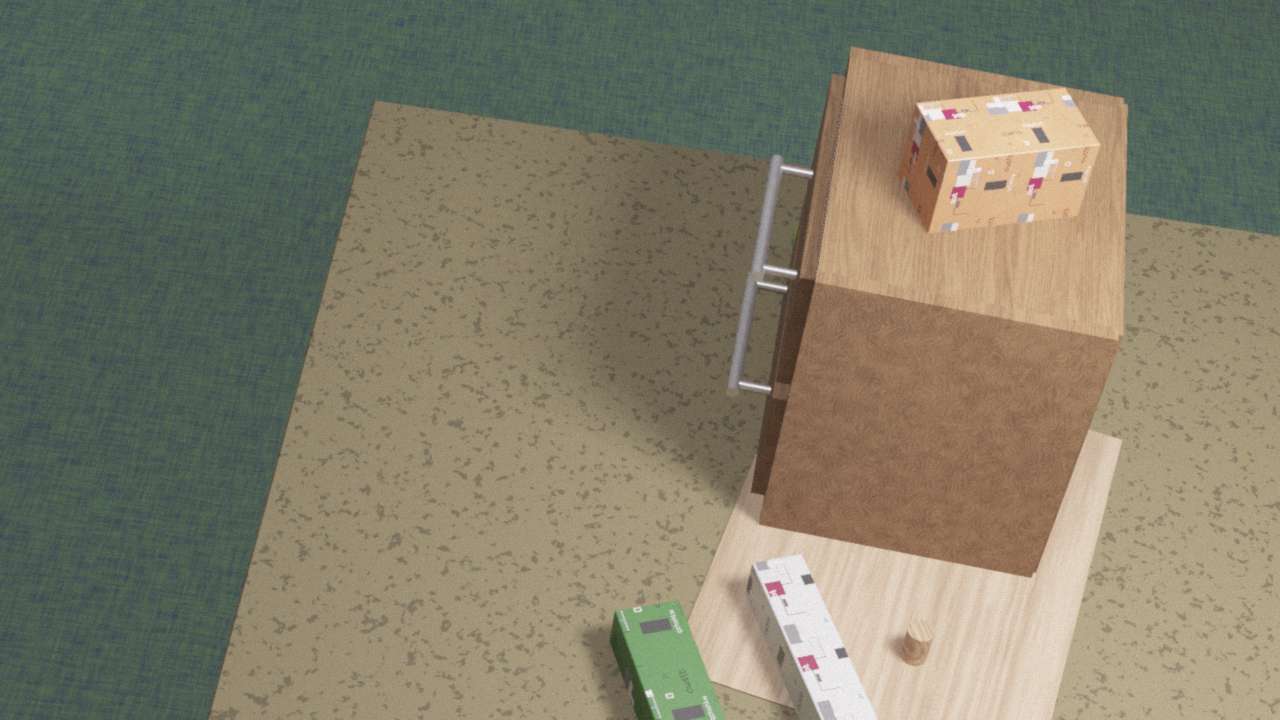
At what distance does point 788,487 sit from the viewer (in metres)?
1.927

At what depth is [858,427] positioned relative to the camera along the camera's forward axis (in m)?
1.867

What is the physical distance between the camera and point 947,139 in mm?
1786

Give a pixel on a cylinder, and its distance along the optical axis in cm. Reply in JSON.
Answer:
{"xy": [917, 642], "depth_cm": 186.0}

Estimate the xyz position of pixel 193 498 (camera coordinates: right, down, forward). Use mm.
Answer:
(-541, 168, 2928)

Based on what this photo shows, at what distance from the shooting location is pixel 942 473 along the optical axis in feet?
6.196

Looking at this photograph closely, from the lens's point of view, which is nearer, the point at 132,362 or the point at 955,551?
the point at 955,551

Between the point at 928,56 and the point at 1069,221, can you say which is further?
the point at 928,56

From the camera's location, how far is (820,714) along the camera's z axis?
70.41 inches

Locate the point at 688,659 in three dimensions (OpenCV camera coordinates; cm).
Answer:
(3.6, 22.5, 181.2)

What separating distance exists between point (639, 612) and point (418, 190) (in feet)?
1.770

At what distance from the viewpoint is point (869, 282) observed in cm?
177.5

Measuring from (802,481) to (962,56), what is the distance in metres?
1.920

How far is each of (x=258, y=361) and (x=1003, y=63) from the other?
1301mm

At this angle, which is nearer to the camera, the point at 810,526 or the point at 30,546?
the point at 810,526

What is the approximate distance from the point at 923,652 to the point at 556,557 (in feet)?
0.977

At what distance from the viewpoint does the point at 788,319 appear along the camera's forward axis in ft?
6.087

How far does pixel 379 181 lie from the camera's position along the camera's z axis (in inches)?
86.70
